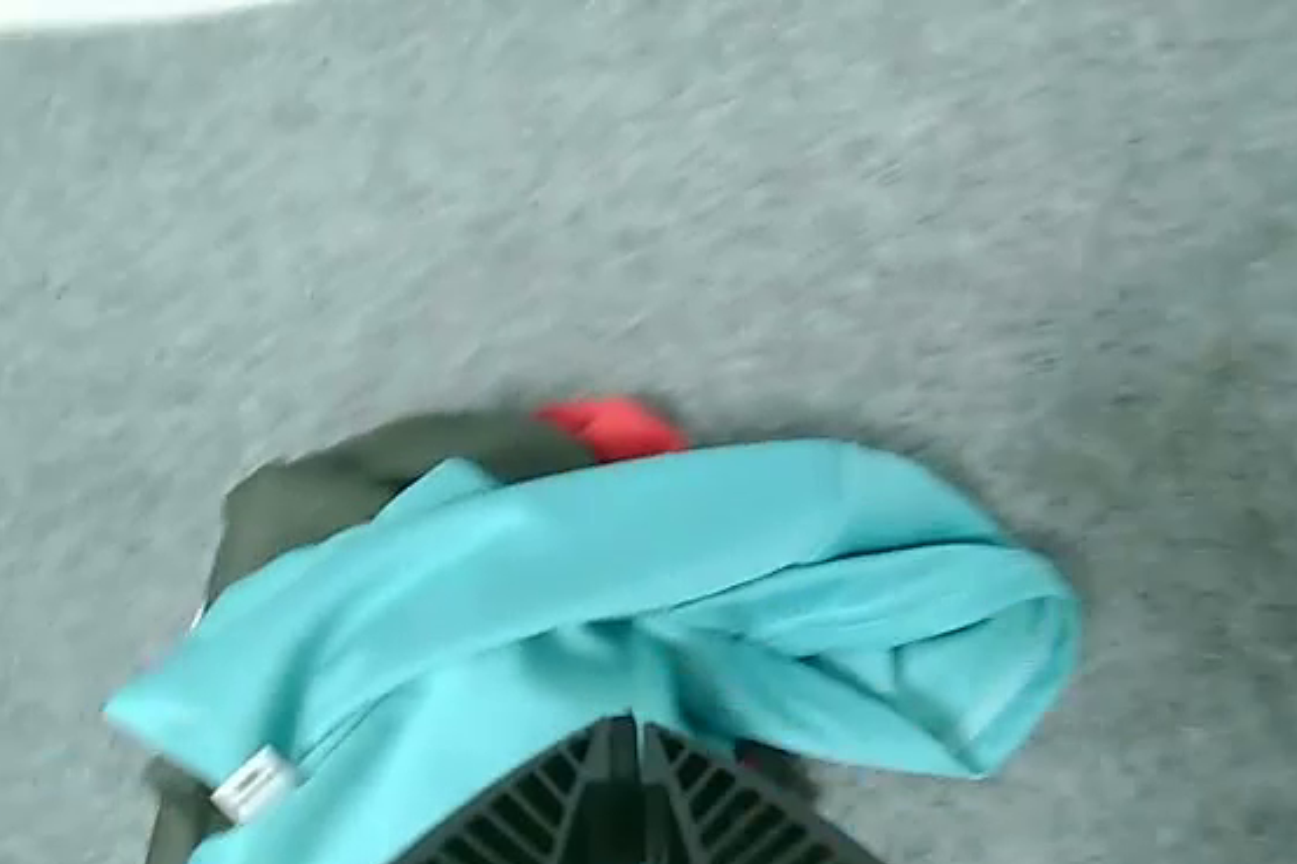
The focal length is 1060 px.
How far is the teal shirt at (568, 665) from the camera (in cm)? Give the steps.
Real span ≈ 20.7 cm
Edge pixels: (206, 783), (997, 527)
Apparent span = √((997 - 206)² + (783 - 527)²) = 831 px
Depth = focal length × real span / apparent span = 1060 × 20.7 / 831 = 26.4 cm
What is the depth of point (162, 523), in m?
0.355
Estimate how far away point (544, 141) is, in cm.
34.9
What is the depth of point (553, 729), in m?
0.236
